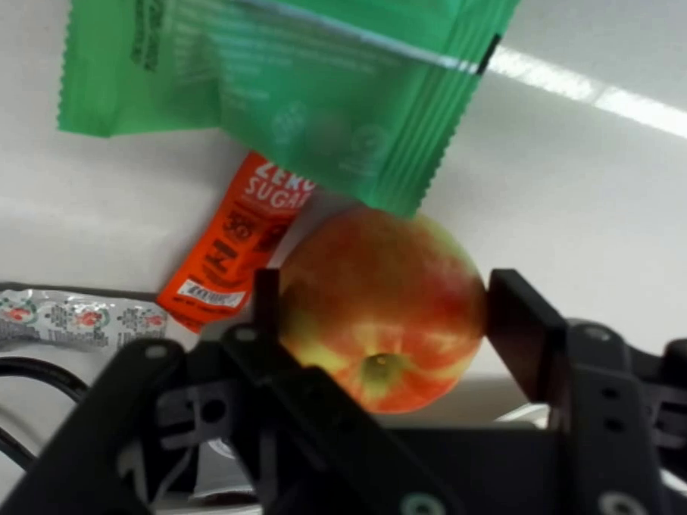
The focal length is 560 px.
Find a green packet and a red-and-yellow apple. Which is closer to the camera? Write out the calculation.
Green packet: at (276, 69), depth ~ 12.3 cm
Red-and-yellow apple: at (382, 273), depth ~ 14.9 cm
Depths: 12.3 < 14.9
Answer: green packet
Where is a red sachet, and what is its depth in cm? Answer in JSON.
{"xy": [235, 243], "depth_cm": 18.0}
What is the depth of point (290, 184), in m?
0.164
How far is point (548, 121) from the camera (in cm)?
17.5
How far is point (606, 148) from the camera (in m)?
0.184
